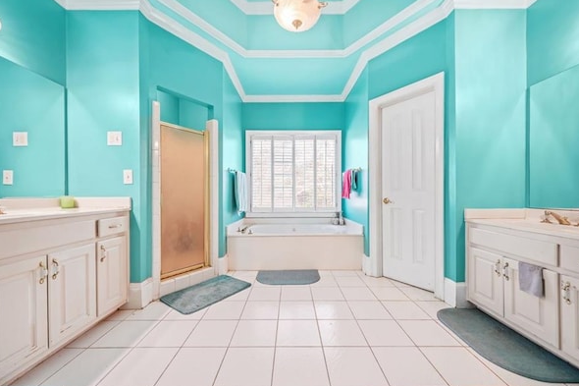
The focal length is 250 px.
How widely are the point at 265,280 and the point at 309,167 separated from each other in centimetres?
210

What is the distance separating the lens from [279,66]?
326 centimetres

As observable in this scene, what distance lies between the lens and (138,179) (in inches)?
88.4

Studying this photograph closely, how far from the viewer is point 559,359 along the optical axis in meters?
1.50

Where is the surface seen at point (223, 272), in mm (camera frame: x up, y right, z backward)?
(-978, -808, -3094)

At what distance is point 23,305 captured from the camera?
4.50 ft

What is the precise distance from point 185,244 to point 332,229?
2098mm

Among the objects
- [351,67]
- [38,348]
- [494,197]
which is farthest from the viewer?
[351,67]

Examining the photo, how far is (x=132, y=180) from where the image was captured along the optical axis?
7.36 ft

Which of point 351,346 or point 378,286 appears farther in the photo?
point 378,286

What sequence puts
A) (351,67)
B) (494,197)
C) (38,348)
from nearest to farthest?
(38,348) → (494,197) → (351,67)

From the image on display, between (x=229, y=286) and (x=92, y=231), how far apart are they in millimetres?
1368

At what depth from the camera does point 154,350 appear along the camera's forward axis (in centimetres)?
167

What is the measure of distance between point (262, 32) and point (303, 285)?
292 cm

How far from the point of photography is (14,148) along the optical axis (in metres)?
1.96

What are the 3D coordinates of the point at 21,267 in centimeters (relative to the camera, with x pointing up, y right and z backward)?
(-40, -144, -137)

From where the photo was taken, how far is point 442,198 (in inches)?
91.2

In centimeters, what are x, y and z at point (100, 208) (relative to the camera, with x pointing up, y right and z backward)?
(-14, -162, -218)

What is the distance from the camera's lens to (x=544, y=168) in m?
2.04

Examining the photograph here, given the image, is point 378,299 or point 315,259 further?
point 315,259

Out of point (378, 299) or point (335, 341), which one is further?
point (378, 299)

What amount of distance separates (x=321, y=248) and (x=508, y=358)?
6.58 ft

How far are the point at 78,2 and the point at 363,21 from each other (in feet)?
8.86
